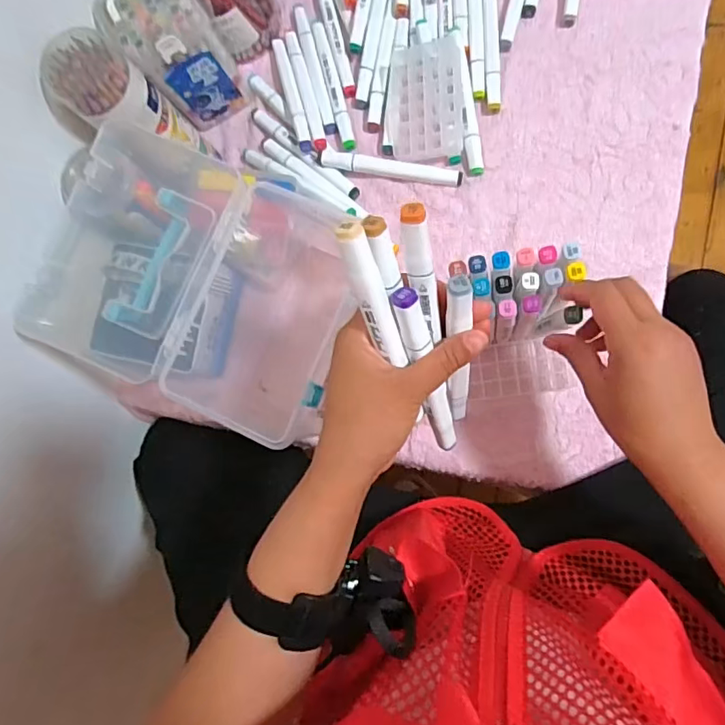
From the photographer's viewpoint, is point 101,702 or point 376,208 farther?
point 101,702

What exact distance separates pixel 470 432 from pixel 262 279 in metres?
0.272

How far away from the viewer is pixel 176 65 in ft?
1.773

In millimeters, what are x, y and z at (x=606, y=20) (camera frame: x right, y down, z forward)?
(260, -361, 535)

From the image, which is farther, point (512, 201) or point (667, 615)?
point (512, 201)

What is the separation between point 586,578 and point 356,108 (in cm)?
52.5

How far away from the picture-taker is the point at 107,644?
0.646m

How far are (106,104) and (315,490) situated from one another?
365mm

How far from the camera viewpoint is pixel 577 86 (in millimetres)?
538

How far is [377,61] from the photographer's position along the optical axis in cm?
57.6

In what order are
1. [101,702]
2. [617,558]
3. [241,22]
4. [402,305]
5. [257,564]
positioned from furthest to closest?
[101,702], [241,22], [617,558], [257,564], [402,305]

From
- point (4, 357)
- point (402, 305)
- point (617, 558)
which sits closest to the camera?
point (402, 305)

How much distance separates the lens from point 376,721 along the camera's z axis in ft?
0.903

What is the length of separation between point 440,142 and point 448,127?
0.016 meters

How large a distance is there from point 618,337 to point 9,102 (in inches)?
20.32

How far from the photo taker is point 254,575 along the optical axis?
0.325m

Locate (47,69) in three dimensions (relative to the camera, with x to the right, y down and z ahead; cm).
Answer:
(-25.7, -24.3, 47.0)

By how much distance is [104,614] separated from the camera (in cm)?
64.4

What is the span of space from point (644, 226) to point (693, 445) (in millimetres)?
279

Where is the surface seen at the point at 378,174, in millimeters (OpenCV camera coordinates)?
(21, -202, 567)

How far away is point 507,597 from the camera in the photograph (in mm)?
363

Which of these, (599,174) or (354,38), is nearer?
(599,174)

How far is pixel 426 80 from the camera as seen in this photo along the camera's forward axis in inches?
21.24
